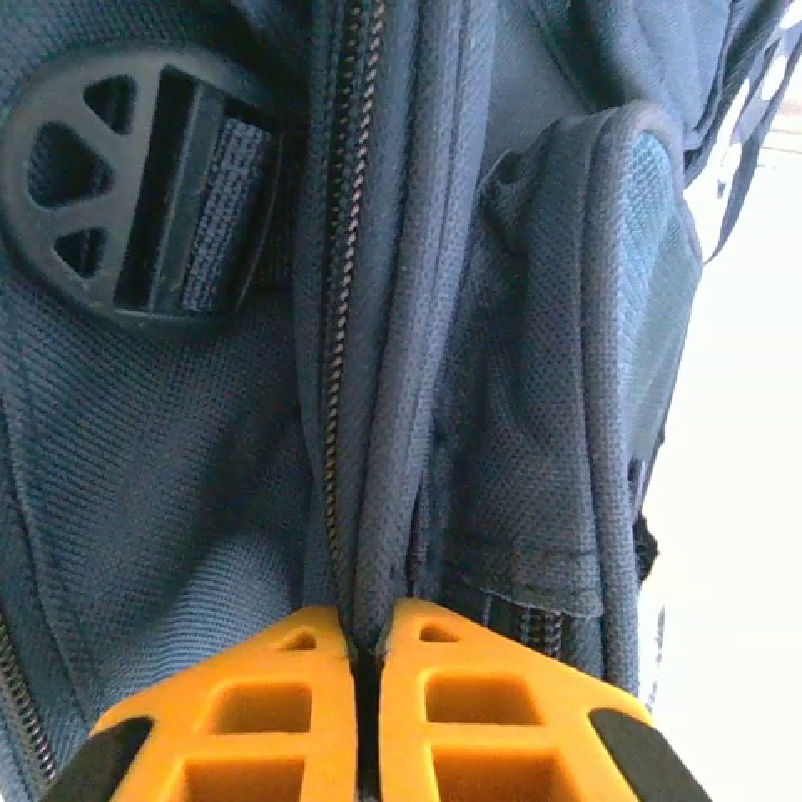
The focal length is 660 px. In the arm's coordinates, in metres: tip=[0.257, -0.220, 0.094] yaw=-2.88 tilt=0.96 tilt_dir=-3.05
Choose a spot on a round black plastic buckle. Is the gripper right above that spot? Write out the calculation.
Round black plastic buckle: pixel (139, 201)
Going straight down, the gripper lands at: (224, 551)
Gap right in the image ≈ 0.002 m
Gap up in the image ≈ 0.056 m
Image right, in the arm's axes = (cos(yaw), sin(yaw)) = (cos(-2.88), sin(-2.88)) = (-0.966, -0.259)
Image up, in the arm's axes = (-sin(yaw), cos(yaw)) = (0.259, -0.966)
Move = gap right * image right + gap up * image up = 0.002 * (-0.966, -0.259) + 0.056 * (0.259, -0.966) = (0.013, -0.055) m
Target = tip + move = (0.257, -0.220) + (0.013, -0.055) = (0.270, -0.275) m
Distance to move = sqrt(0.013^2 + (-0.055)^2) = 0.057 m
Lined up (within 0.02 m)? 0.057 >= 0.02, so no
